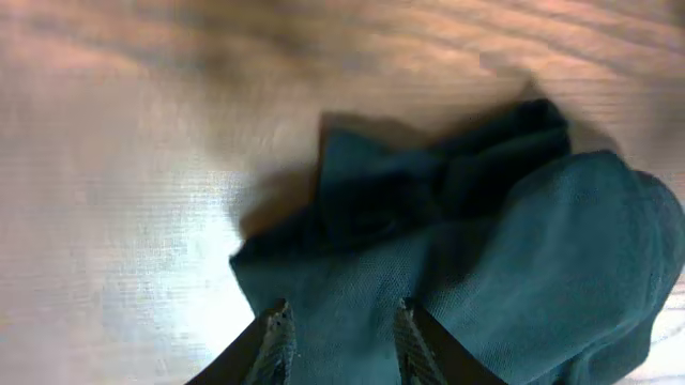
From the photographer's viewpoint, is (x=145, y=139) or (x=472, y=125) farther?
(x=472, y=125)

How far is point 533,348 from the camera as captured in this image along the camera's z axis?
0.182 metres

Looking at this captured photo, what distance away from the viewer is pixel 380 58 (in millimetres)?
179

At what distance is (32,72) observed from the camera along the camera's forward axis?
146 millimetres

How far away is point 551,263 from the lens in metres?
0.171

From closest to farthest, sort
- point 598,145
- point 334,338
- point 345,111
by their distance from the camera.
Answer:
1. point 334,338
2. point 345,111
3. point 598,145

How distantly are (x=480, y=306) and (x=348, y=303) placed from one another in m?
0.063

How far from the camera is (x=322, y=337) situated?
157mm

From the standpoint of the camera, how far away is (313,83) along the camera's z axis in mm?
174

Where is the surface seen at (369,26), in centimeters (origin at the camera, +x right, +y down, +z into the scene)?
(1.3, -8.4, 17.5)

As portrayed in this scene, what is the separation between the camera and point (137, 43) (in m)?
0.153

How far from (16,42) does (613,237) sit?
28.6 centimetres

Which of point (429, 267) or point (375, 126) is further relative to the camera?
point (375, 126)

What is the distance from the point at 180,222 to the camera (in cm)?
17.4

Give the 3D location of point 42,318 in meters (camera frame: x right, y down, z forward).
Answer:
(-0.148, 0.061, 0.168)

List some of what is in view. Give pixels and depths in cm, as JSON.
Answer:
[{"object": "black garment", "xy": [514, 257], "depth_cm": 16.4}]

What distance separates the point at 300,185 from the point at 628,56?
0.724 ft

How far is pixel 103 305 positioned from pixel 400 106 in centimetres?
18.4
